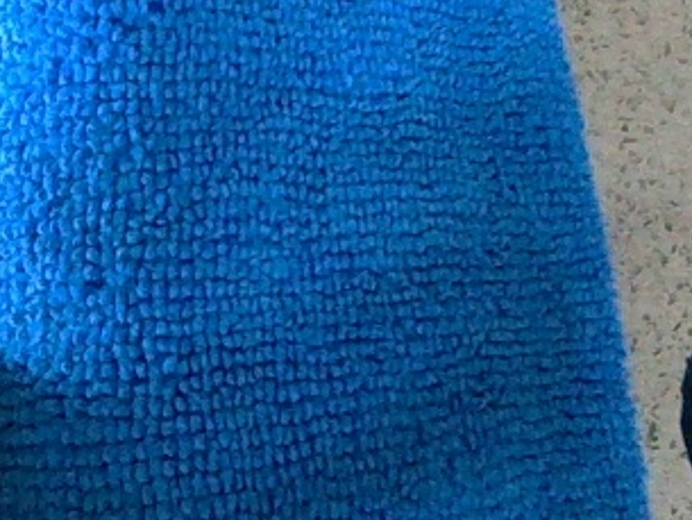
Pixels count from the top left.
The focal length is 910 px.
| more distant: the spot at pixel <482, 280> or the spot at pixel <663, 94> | The spot at pixel <663, 94>. |
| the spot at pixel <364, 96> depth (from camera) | 111 millimeters. |
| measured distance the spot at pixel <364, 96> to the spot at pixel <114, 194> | 35 millimeters. |
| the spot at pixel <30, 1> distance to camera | 93 millimeters. |
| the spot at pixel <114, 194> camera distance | 91 millimeters. |
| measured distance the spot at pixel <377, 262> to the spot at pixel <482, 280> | 16 millimeters. |
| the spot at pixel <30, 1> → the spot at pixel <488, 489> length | 76 millimeters. |
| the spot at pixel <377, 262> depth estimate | 106 millimeters. |
